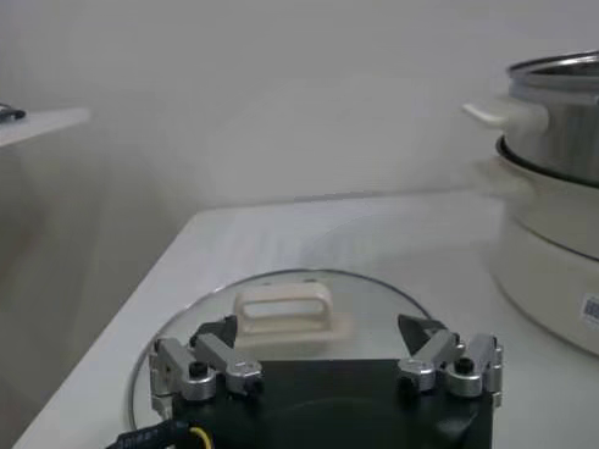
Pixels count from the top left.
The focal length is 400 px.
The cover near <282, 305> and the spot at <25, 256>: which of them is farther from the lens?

spot at <25, 256>

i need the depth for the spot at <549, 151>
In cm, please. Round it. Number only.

31

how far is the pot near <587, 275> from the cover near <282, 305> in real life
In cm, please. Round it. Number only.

24

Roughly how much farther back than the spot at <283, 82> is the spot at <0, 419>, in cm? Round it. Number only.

37

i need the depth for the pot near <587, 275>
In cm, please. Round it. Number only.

31

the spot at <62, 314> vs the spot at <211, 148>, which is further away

spot at <62, 314>

